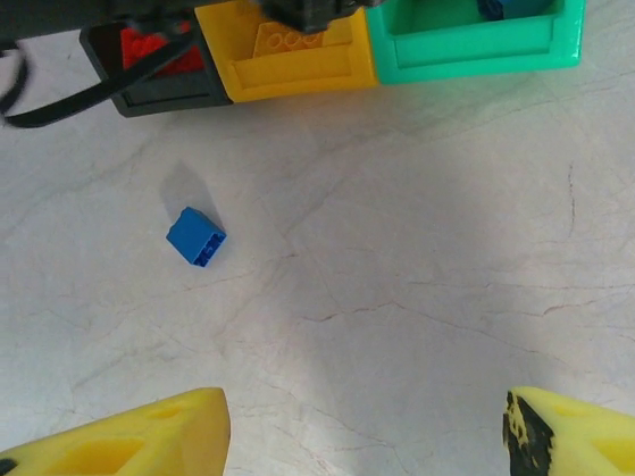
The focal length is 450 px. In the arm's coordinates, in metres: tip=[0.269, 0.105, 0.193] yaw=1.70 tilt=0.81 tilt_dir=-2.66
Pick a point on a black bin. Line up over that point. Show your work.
Black bin: pixel (159, 88)
Where the gripper would land: (476, 387)
Offset right in the image ≈ -0.227 m
Offset up in the image ≈ 0.234 m
Image right, in the arm's axes = (cos(yaw), sin(yaw)) = (cos(1.70), sin(1.70)) = (-0.129, 0.992)
Image up, in the arm's axes = (-sin(yaw), cos(yaw)) = (-0.992, -0.129)
Move = offset right × image right + offset up × image up = -0.227 × (-0.129, 0.992) + 0.234 × (-0.992, -0.129) = (-0.203, -0.255) m
Target = tip + move = (0.269, 0.105) + (-0.203, -0.255) = (0.066, -0.150) m
Length of the move = √((-0.203)² + (-0.255)²) = 0.326 m
Already lined up (within 0.02 m)? 0.326 ≥ 0.02, so no
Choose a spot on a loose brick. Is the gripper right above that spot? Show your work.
Loose brick: pixel (195, 238)
Where the gripper would land: (476, 387)
Offset right in the image ≈ -0.198 m
Offset up in the image ≈ 0.110 m
Image right, in the arm's axes = (cos(yaw), sin(yaw)) = (cos(1.70), sin(1.70)) = (-0.129, 0.992)
Image up, in the arm's axes = (-sin(yaw), cos(yaw)) = (-0.992, -0.129)
Move = offset right × image right + offset up × image up = -0.198 × (-0.129, 0.992) + 0.110 × (-0.992, -0.129) = (-0.084, -0.211) m
Target = tip + move = (0.269, 0.105) + (-0.084, -0.211) = (0.185, -0.106) m
Length of the move = √((-0.084)² + (-0.211)²) = 0.227 m
Lined up (within 0.02 m)? 0.227 ≥ 0.02, so no
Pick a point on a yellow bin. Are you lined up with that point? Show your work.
Yellow bin: pixel (297, 65)
Where the gripper would land: (476, 387)
Offset right in the image ≈ -0.096 m
Offset up in the image ≈ 0.213 m
Image right, in the arm's axes = (cos(yaw), sin(yaw)) = (cos(1.70), sin(1.70)) = (-0.129, 0.992)
Image up, in the arm's axes = (-sin(yaw), cos(yaw)) = (-0.992, -0.129)
Move = offset right × image right + offset up × image up = -0.096 × (-0.129, 0.992) + 0.213 × (-0.992, -0.129) = (-0.199, -0.123) m
Target = tip + move = (0.269, 0.105) + (-0.199, -0.123) = (0.070, -0.018) m
Length of the move = √((-0.199)² + (-0.123)²) = 0.234 m
Lined up (within 0.02 m)? 0.234 ≥ 0.02, so no
